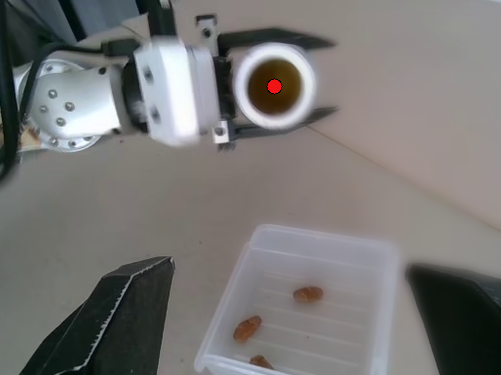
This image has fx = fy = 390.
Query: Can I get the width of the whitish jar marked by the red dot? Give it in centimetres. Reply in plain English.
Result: It measures about 4.6 cm.
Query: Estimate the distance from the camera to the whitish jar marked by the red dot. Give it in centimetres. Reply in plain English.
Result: Roughly 21.3 cm.
